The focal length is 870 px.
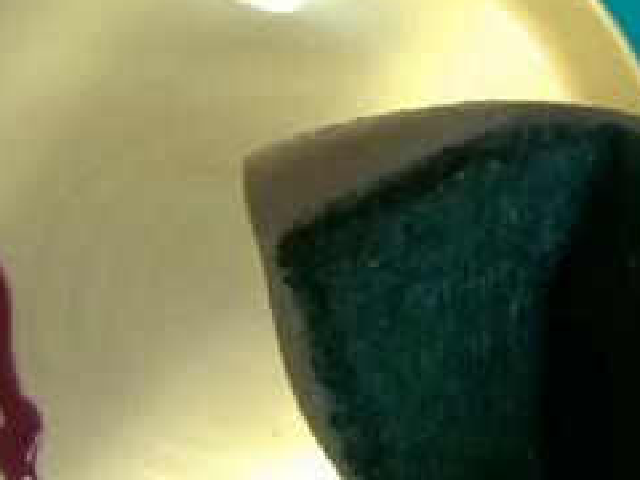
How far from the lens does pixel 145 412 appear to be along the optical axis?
200 mm

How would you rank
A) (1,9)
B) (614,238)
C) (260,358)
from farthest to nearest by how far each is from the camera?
1. (260,358)
2. (1,9)
3. (614,238)

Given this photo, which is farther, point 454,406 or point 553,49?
point 553,49

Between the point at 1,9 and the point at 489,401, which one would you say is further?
the point at 1,9

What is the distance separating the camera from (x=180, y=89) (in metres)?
0.18

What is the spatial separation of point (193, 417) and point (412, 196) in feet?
0.47

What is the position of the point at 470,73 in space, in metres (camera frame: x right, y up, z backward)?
(0.033, 0.037, -0.190)

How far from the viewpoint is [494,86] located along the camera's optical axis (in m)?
0.19

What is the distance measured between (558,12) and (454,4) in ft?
0.08

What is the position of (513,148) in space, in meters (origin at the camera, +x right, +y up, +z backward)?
(0.015, 0.007, -0.068)

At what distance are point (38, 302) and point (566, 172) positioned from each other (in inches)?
5.69

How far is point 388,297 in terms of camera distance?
2.68 inches

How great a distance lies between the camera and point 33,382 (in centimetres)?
19.4

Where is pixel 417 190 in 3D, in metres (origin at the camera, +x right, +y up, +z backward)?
(0.008, 0.004, -0.069)

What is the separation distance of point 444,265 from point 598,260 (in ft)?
0.04

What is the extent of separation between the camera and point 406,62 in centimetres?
18.7

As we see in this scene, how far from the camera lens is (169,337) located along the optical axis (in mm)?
197

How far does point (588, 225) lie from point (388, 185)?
0.65 inches

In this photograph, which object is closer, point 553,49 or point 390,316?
point 390,316

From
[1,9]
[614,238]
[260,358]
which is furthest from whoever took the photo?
[260,358]

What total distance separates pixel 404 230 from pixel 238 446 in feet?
0.49

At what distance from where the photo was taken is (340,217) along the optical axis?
7.0cm

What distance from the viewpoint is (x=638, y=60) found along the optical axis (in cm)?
19.8
